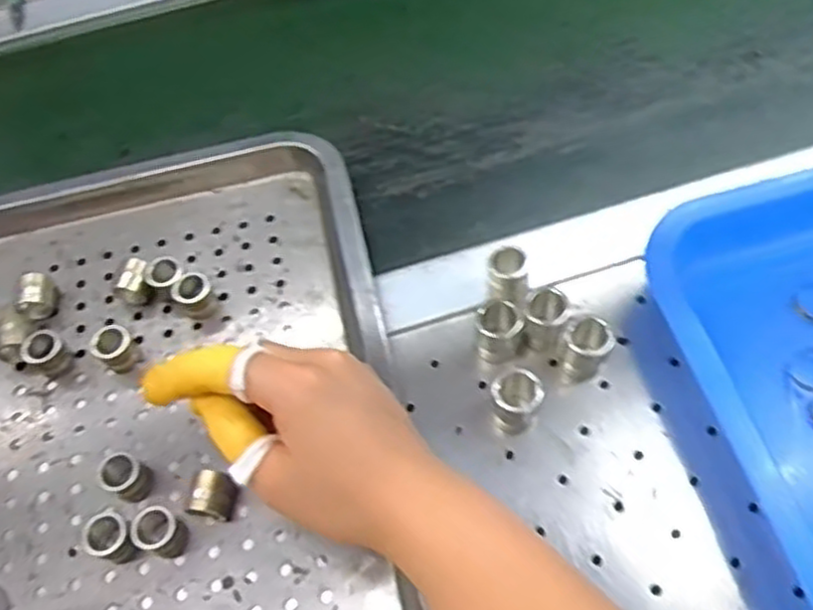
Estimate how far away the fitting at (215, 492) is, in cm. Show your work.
Opposite edges: (219, 471), (207, 517)
True span ≈ 2.3 cm
Span in the image = √((219 - 207)² + (517 - 471)²) = 48 px
Focal length ≈ 750 px
Distance from the camera = focal length · true span / span in the image = 750 · 2.3 / 48 = 35.9 cm
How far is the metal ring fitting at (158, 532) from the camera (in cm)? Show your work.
Opposite edges: (129, 532), (188, 532)
True span ≈ 2.8 cm
Span in the image = 188 - 129 = 59 px
Distance from the camera = focal length · true span / span in the image = 750 · 2.8 / 59 = 35.6 cm
